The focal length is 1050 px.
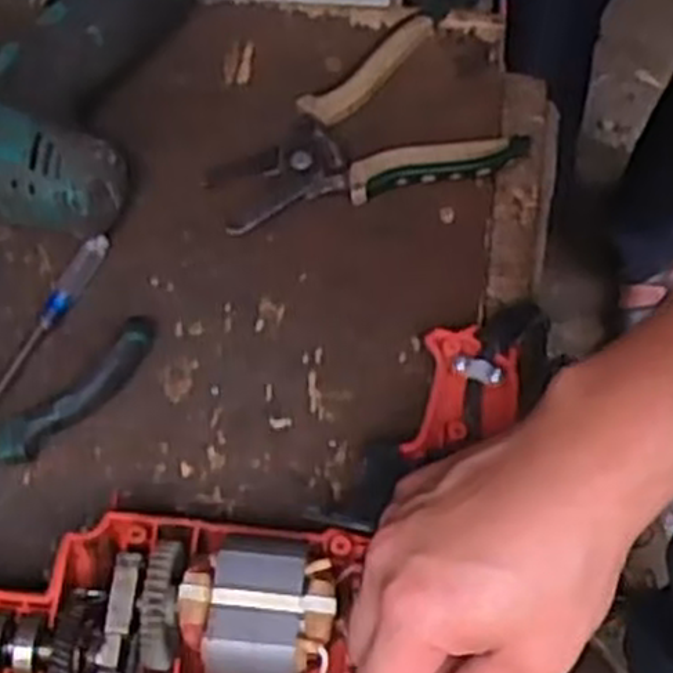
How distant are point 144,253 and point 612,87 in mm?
1155

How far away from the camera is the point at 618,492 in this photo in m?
0.337

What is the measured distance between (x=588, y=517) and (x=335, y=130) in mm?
287

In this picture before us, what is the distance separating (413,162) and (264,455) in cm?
16.8

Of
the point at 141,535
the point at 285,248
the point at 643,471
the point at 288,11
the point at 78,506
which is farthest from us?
the point at 288,11

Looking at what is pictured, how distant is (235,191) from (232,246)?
0.032 metres

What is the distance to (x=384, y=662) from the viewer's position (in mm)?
349

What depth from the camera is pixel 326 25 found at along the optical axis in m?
0.586

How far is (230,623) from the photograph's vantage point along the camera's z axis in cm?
40.1

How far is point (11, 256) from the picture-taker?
1.783 ft

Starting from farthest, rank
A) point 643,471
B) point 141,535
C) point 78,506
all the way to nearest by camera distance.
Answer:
point 78,506, point 141,535, point 643,471

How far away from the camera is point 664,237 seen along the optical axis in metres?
1.268

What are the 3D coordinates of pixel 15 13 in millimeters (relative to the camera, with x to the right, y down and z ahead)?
(-180, -181, 614)

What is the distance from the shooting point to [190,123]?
0.569 metres

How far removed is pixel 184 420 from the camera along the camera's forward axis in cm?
50.2

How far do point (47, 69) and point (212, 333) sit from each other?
0.154 metres

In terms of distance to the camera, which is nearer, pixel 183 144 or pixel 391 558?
pixel 391 558

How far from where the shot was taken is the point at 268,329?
1.708 ft

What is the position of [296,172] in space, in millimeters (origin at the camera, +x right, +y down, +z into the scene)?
(-20, -83, 545)

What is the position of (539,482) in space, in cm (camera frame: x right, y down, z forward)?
(6.7, 4.8, 34.3)

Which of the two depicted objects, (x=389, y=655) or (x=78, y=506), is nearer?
(x=389, y=655)

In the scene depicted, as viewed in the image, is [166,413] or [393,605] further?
[166,413]

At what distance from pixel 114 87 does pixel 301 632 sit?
1.039 ft
